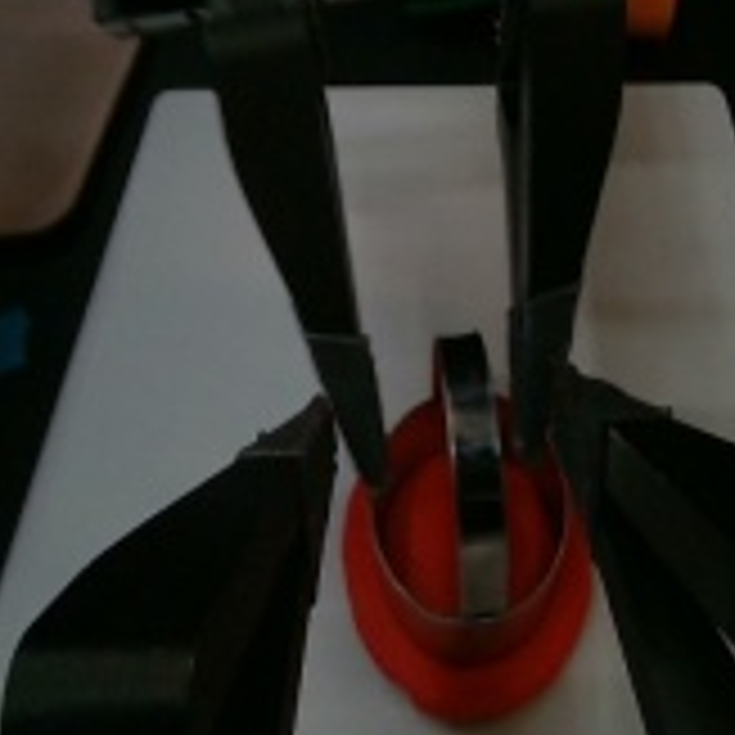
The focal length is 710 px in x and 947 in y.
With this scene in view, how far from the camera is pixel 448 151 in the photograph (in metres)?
0.299

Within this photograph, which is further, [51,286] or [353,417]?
[51,286]

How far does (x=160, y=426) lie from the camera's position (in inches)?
10.02

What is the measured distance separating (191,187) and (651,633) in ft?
0.815

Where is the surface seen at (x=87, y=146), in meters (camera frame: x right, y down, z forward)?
(-0.126, -0.075, 0.325)

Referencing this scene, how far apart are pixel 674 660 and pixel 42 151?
12.39 inches

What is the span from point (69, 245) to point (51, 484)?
0.087 meters

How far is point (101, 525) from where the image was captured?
23.9 cm

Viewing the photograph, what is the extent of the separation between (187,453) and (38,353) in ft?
0.243

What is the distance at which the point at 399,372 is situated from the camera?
25.1 cm

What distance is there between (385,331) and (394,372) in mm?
15

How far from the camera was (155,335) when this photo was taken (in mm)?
273

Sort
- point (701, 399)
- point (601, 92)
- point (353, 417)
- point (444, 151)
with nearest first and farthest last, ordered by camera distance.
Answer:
point (601, 92) → point (353, 417) → point (701, 399) → point (444, 151)

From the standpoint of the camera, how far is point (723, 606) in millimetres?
81

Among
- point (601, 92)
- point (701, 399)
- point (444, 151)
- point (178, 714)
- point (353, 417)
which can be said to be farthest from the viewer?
point (444, 151)

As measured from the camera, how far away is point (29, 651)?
3.02 inches

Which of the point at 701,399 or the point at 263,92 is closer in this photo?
the point at 263,92

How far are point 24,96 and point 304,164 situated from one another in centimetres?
27.2

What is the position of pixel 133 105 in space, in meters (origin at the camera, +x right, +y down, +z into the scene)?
(-0.112, -0.094, 0.340)

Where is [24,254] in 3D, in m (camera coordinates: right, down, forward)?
(-0.142, -0.035, 0.302)

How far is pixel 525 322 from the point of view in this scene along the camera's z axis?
0.159 meters

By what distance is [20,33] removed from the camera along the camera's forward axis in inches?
14.91

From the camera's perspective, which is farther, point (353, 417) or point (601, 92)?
point (353, 417)
